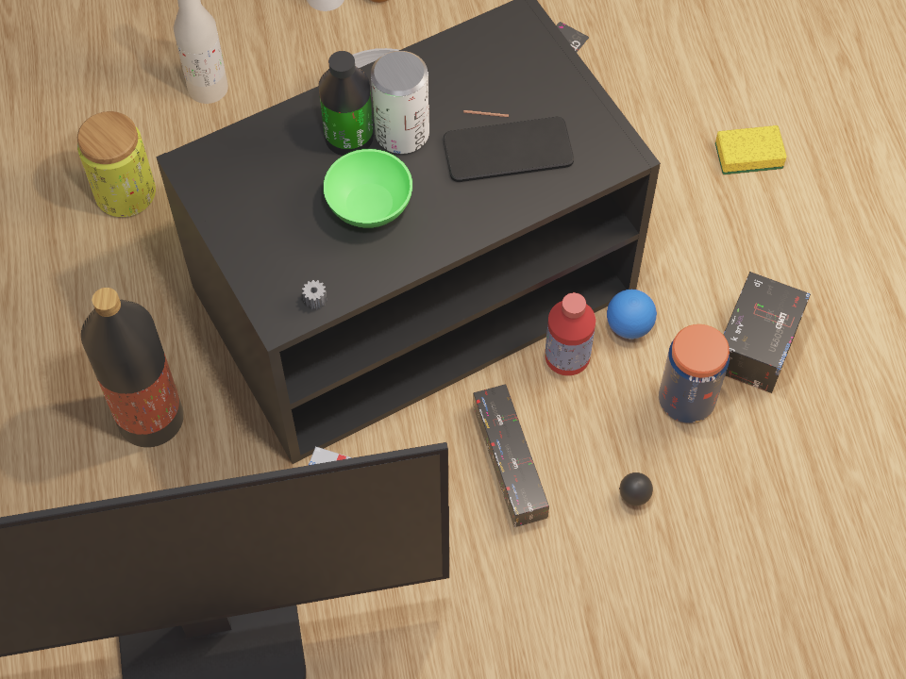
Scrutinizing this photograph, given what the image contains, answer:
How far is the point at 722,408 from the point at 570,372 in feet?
0.676

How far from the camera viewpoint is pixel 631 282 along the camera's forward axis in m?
2.177

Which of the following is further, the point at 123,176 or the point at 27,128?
the point at 27,128

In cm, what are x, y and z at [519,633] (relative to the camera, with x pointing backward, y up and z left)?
(-197.9, -36.2, -8.2)

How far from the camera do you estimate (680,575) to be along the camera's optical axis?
2.014 metres

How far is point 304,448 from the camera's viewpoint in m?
2.085

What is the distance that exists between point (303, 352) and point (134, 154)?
408mm

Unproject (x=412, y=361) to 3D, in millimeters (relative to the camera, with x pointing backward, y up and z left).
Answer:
(-2146, -30, 54)

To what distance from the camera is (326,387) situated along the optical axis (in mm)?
1963

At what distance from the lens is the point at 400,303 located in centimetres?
201.9

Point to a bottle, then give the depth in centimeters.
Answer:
(345, 105), 185.9 centimeters

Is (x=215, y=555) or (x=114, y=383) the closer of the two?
(x=215, y=555)

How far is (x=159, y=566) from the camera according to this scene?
5.672ft

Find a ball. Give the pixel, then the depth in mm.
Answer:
[631,314], 2124 mm

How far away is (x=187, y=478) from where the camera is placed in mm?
2080

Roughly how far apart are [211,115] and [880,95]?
3.236 feet

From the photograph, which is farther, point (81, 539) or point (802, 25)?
point (802, 25)

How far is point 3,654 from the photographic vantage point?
6.144 feet

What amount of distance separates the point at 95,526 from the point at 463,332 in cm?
69.9
